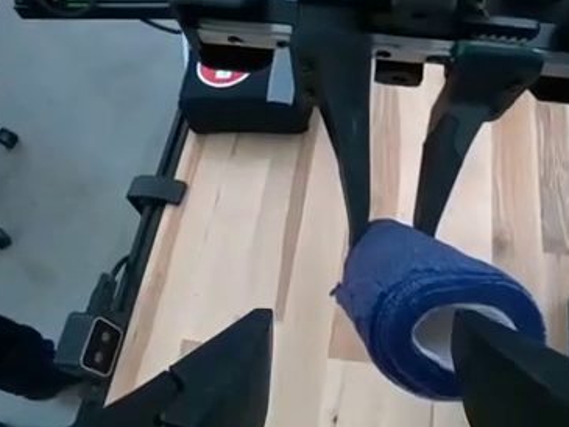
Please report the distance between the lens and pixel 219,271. about 478 mm
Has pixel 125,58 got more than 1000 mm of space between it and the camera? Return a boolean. true
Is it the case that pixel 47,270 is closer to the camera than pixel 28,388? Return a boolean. false
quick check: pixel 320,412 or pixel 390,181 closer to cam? pixel 320,412
